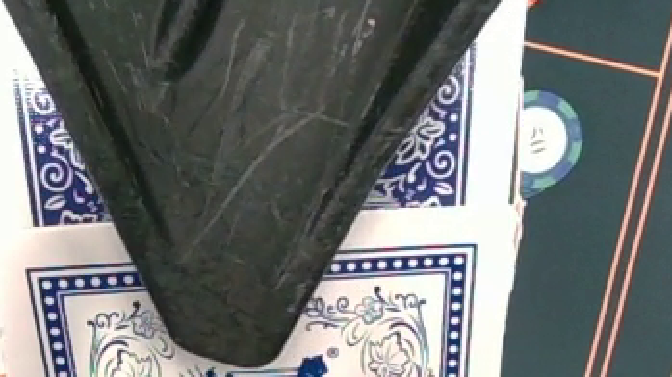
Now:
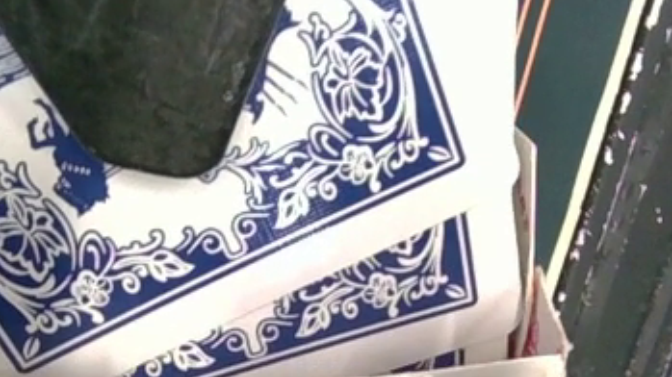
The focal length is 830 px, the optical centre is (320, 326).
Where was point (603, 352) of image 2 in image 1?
out of view
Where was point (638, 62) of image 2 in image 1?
out of view
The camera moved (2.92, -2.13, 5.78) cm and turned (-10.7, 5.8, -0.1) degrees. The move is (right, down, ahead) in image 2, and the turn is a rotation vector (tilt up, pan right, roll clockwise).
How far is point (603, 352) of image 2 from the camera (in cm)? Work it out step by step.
Match in image 1: out of view, so can't triangulate
Depth by eye ≈ 35.1 cm
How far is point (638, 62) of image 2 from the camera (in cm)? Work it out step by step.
Match in image 1: out of view, so can't triangulate
Depth by eye ≈ 31.0 cm
